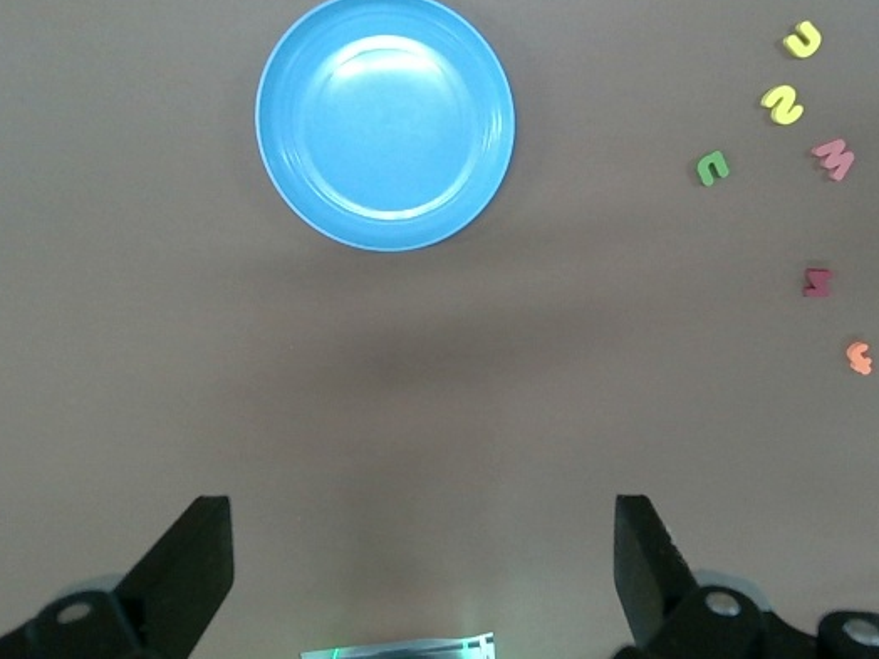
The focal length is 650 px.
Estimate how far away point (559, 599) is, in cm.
64.0
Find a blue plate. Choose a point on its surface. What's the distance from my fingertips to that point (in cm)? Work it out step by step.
Where the fingertips would meet: pixel (425, 509), depth ≈ 16.4 cm
Blue plate: pixel (384, 104), depth ≈ 50.9 cm
Forward = object depth - fingertip depth = 50.9 - 16.4 = 34.5 cm
Right of the fingertips ≈ -5.3 cm
Down from the fingertips ≈ -18.7 cm
Distance = √(forward² + right² + down²) = √(34.5² + (-5.3)² + (-18.7)²) = 39.6 cm
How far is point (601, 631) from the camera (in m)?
0.653
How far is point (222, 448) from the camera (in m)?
0.580
